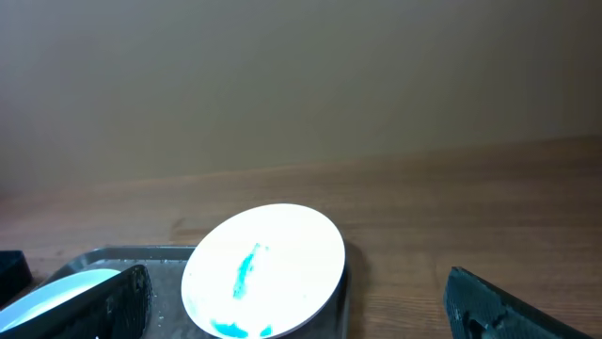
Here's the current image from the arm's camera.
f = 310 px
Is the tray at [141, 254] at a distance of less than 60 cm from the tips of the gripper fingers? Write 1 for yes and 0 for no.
1
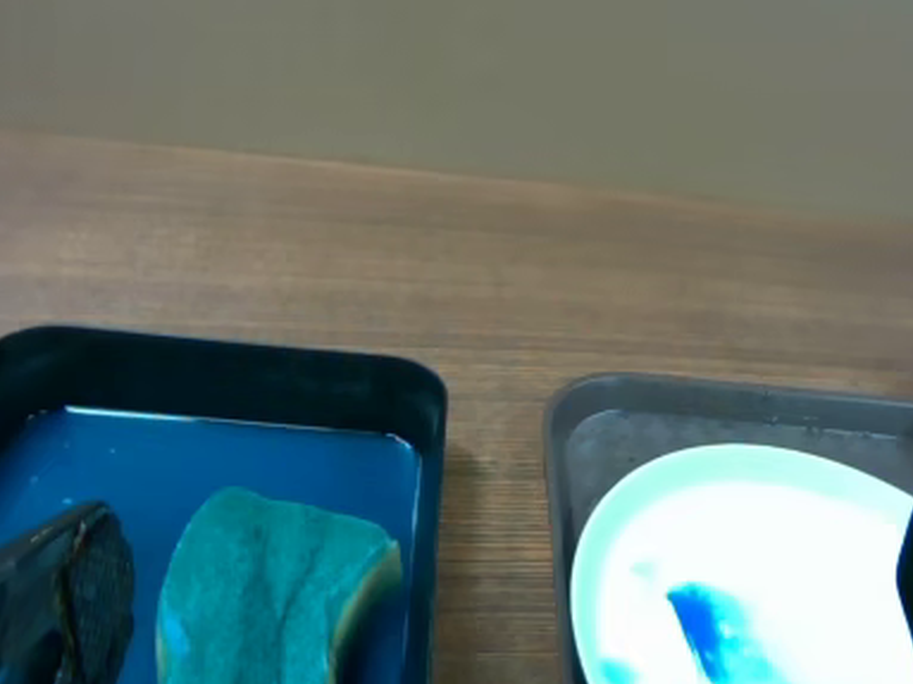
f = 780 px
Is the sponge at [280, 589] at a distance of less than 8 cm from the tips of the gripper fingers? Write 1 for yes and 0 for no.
0
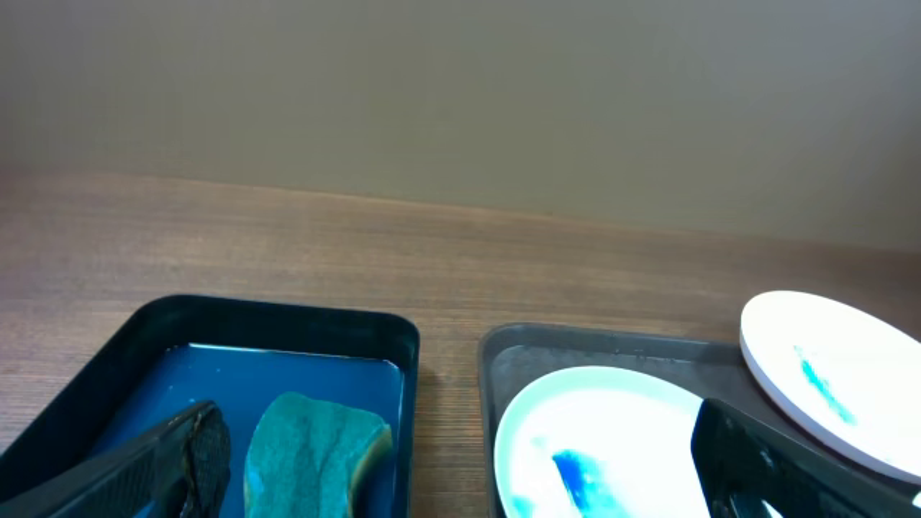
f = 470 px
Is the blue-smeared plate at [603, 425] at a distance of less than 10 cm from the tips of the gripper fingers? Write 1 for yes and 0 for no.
0
